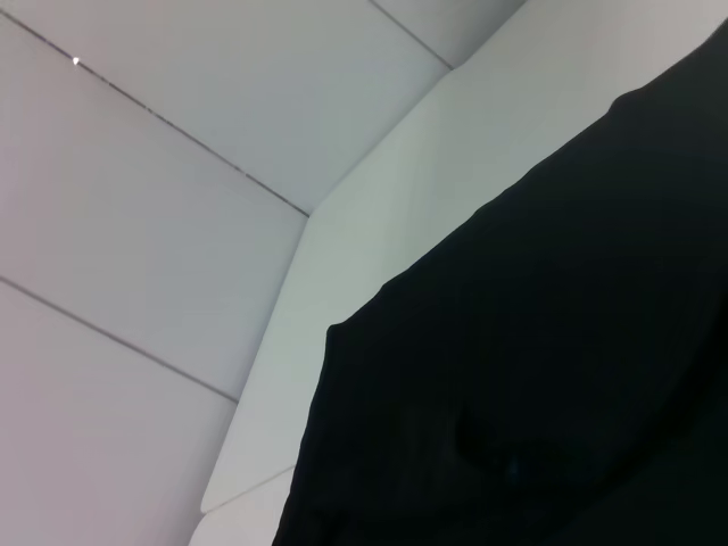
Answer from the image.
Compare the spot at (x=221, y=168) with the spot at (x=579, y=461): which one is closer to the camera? spot at (x=579, y=461)
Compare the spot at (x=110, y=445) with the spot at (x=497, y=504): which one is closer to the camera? spot at (x=497, y=504)
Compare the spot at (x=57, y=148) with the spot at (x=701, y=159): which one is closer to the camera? spot at (x=701, y=159)
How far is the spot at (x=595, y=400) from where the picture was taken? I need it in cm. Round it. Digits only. 40
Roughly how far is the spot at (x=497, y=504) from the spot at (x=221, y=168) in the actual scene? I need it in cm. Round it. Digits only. 87
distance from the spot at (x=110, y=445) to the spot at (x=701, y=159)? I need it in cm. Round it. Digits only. 77
